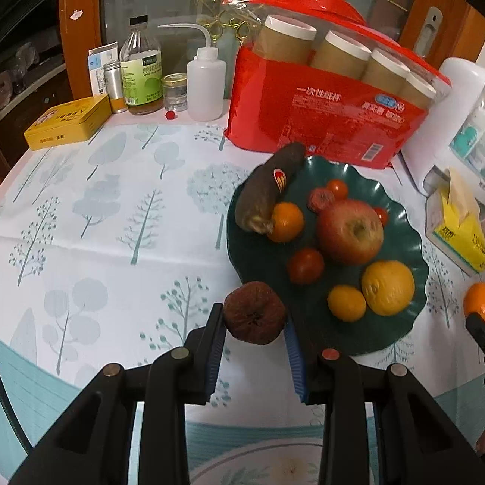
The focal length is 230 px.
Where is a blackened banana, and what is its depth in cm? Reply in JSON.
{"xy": [269, 186], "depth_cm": 20.8}
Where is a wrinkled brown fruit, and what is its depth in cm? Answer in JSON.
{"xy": [254, 312], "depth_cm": 10.4}
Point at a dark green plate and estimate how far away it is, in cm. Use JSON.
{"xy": [401, 328], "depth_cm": 18.1}
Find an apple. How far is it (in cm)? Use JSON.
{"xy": [350, 235], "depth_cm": 18.3}
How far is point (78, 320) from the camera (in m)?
0.165
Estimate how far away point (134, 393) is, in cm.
6.0
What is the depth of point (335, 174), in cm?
28.0
